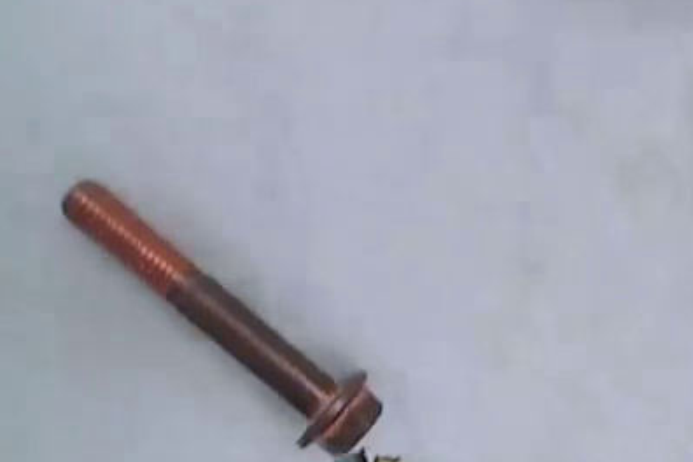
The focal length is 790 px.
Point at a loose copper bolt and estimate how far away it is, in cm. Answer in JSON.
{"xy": [216, 315], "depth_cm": 15.9}
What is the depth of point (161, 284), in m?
0.158
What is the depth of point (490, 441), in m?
0.173
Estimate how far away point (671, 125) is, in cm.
15.3
